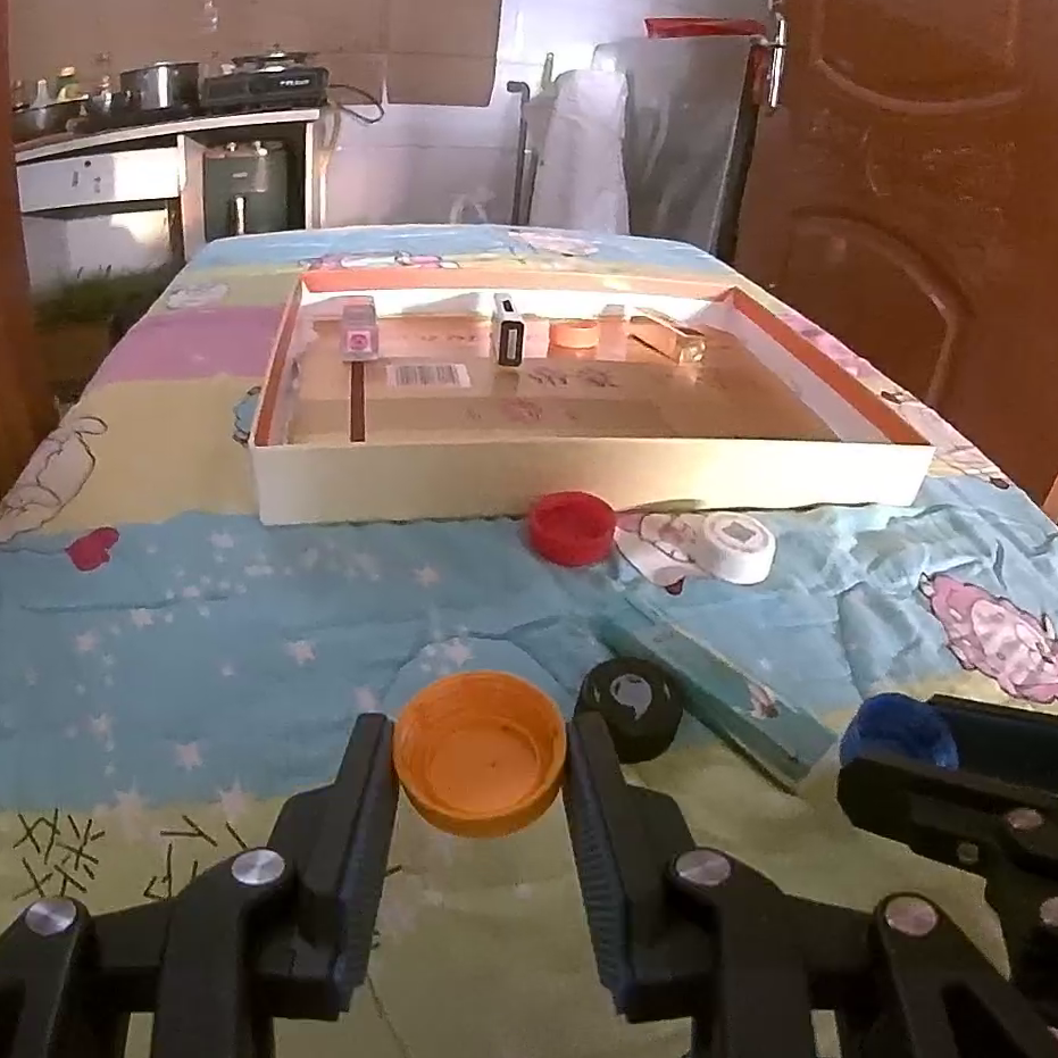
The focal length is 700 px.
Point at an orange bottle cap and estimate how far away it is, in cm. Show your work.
Location: (482, 773)
Endpoints: (479, 669), (479, 838)
Size in the image = 838 - 669 = 169 px
Actual size: about 3.0 cm
Distance = focal length * actual size / size in the image = 700 * 3.0 / 169 = 12.4 cm
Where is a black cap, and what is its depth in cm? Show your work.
Location: (633, 707)
Endpoints: (601, 662), (670, 746)
Size in the image = sqrt((670 - 601)^2 + (746 - 662)^2) = 109 px
Actual size: about 3.0 cm
Distance = focal length * actual size / size in the image = 700 * 3.0 / 109 = 19.3 cm
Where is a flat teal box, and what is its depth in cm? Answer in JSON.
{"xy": [718, 700], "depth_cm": 18.5}
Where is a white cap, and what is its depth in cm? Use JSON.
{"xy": [735, 549], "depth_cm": 23.7}
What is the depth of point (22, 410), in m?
0.274
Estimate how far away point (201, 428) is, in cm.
30.2
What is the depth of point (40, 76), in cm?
147.2
